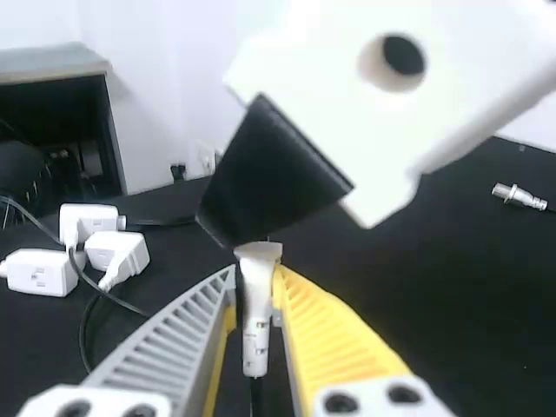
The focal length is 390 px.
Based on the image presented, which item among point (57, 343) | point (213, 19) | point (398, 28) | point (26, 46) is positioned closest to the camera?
point (398, 28)

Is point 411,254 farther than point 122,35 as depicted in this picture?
No

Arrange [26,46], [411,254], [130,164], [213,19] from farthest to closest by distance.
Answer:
1. [130,164]
2. [26,46]
3. [213,19]
4. [411,254]

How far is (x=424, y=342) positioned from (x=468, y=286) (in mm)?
84

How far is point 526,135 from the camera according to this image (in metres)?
0.633

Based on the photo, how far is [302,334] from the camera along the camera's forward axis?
0.095m

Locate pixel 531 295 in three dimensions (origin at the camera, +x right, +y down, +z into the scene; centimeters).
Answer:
(21.3, 7.5, 32.1)

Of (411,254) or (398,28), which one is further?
(411,254)

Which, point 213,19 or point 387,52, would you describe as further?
point 213,19

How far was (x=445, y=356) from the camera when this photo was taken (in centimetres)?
26.8

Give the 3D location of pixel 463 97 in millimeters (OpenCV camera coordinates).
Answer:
(32, -17, 65)

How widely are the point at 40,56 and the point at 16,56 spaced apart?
77 mm

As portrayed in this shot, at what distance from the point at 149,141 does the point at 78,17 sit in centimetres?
47.3

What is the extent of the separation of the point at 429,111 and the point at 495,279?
328mm

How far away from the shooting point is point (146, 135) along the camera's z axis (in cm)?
154.5

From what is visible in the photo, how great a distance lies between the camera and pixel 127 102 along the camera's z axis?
147.5 centimetres

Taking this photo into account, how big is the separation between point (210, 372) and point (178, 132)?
1529 millimetres

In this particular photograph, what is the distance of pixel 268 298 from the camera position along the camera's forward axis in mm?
128

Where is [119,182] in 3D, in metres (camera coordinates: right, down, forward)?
(-0.610, -0.090, 1.613)

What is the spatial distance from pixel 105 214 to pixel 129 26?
3.967 ft

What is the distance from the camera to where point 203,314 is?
10.0 cm

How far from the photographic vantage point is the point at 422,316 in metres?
0.301

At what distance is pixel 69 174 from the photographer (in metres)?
1.504
